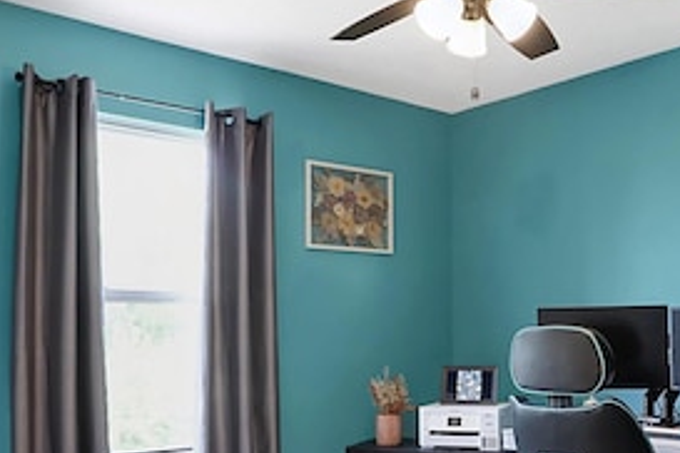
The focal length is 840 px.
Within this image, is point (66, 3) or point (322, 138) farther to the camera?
point (322, 138)

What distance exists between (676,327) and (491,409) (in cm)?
89

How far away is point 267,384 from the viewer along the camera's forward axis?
12.7ft

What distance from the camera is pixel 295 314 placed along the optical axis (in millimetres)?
4170

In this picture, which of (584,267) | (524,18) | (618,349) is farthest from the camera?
(584,267)

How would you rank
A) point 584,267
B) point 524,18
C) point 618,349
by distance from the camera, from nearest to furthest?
point 524,18 → point 618,349 → point 584,267

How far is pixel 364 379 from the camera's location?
4357 mm

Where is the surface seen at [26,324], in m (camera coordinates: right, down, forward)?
(-1.16, 0.39, 3.36)

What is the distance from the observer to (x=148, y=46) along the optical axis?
3.90 meters

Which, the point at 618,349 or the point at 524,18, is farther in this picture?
the point at 618,349

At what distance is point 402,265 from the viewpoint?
4594mm

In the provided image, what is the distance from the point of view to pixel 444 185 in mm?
4852

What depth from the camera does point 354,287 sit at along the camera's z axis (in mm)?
4398

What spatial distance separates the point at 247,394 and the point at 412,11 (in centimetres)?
197

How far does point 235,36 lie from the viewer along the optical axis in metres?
3.80

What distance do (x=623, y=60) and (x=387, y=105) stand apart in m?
1.32

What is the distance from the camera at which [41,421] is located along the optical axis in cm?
334

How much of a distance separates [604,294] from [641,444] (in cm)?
153

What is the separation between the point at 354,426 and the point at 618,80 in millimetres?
2156

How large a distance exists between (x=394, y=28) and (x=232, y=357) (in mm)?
1586

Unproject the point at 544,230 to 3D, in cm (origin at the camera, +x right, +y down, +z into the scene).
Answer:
(105, 2, 425)

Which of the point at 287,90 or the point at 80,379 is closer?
the point at 80,379

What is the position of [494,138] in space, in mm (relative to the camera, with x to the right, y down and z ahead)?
(852, -477, 4624)
